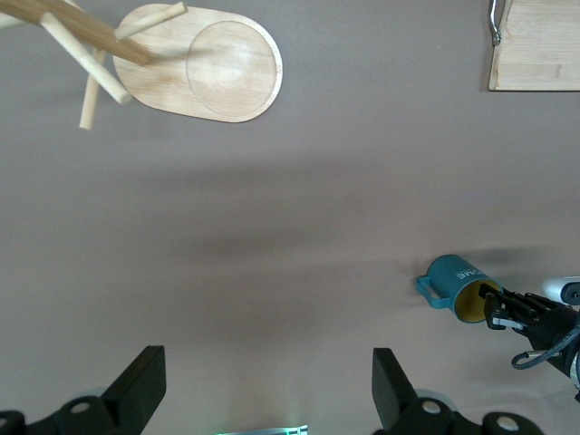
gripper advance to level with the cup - 35.7 centimetres
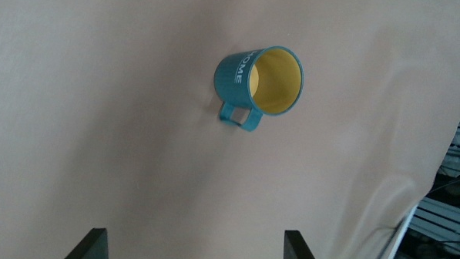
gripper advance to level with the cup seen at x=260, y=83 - 27.1 centimetres
